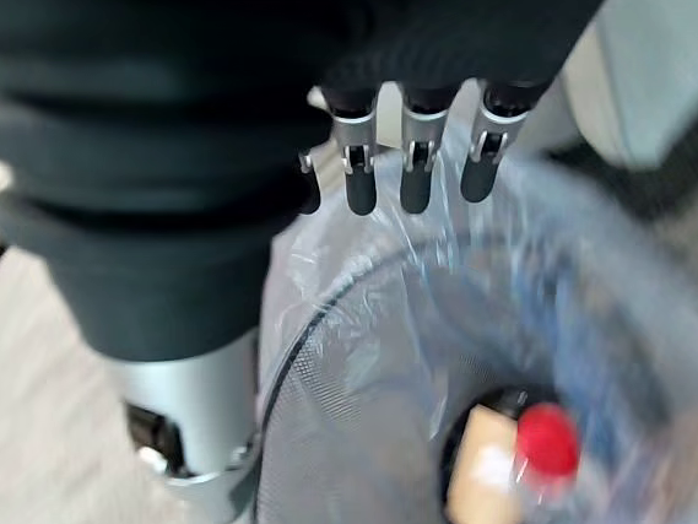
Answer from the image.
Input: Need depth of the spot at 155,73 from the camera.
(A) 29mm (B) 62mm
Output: (B)
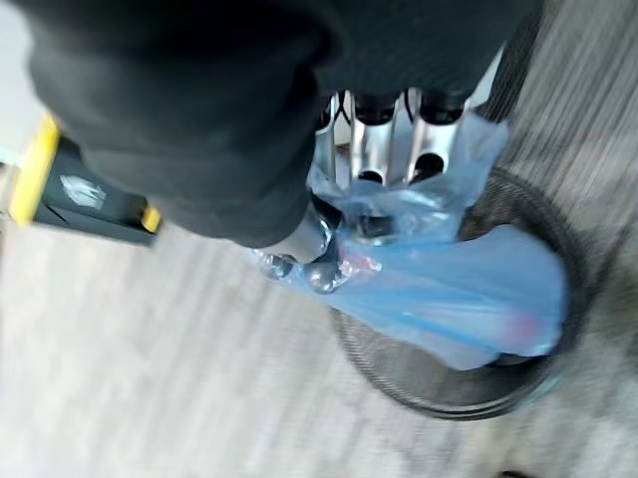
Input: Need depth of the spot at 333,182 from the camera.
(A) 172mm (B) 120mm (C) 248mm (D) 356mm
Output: (B)
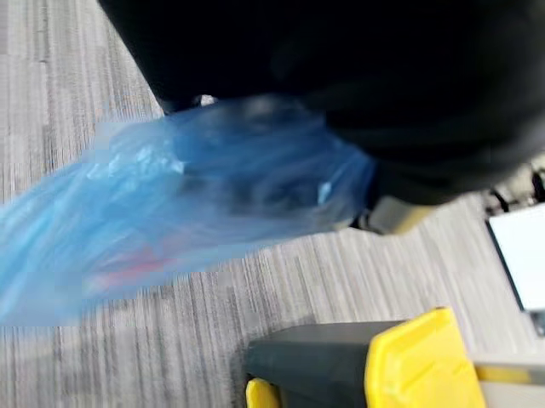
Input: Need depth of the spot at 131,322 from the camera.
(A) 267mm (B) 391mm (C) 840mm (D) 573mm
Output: (D)
